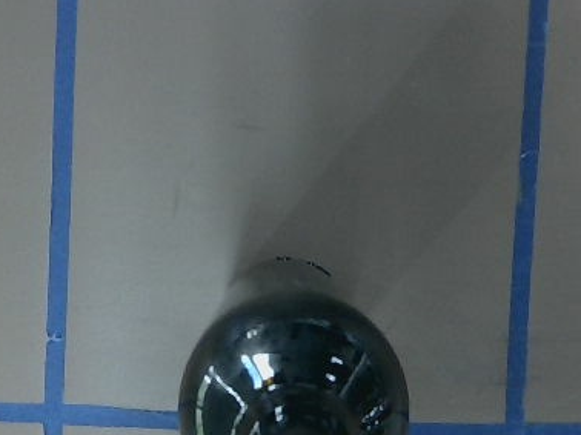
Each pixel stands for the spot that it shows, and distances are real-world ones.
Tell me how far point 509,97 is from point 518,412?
6.53 inches

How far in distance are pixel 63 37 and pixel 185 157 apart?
86 mm

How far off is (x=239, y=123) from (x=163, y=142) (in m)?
0.040

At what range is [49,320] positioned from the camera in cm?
36.7

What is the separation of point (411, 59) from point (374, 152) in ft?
0.169

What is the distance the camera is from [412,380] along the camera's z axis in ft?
1.232

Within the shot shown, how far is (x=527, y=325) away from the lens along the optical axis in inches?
14.80

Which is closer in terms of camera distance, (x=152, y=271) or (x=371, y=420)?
(x=371, y=420)

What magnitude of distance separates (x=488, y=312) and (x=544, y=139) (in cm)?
9.5

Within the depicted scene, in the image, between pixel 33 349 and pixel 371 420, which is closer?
pixel 371 420

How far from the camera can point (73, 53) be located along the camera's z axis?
360 millimetres

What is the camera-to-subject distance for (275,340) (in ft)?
0.696

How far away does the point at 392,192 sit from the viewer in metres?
0.370

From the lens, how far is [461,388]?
0.377 meters

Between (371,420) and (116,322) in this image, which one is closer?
(371,420)

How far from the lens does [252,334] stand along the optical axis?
21.6cm

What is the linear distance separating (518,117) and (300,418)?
0.779 ft

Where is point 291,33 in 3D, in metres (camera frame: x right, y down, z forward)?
(0.000, -0.094, 0.363)

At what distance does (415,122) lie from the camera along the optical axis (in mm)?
368

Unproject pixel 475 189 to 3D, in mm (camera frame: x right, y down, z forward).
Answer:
(96, -14, 371)

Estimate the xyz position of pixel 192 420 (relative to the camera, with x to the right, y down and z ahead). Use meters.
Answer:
(-0.030, 0.062, 0.218)
